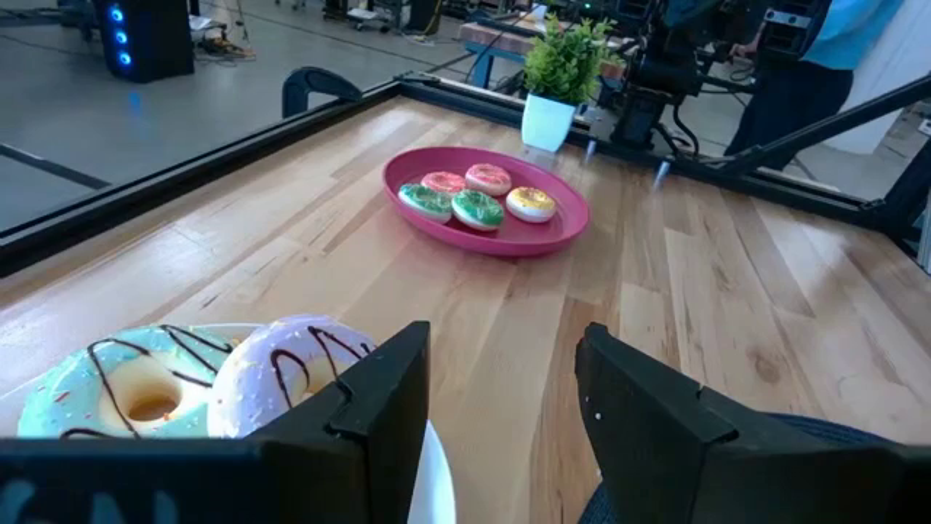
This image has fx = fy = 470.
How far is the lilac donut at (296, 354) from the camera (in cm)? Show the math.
Real span ≈ 4.8 cm
Opposite edges: (209, 410), (342, 325)
Apparent span = √((342 − 209)² + (410 − 325)²) = 158 px
Distance from the camera = focal length × real span ÷ apparent span = 470 × 4.8 ÷ 158 = 14.3 cm
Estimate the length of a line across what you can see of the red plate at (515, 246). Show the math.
Real span ≈ 19.5 cm
Opposite edges: (385, 181), (586, 222)
Apparent span = √((586 − 385)² + (222 − 181)²) = 205 px
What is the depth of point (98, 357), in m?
0.164
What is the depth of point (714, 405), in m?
0.069
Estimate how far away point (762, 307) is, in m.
0.416
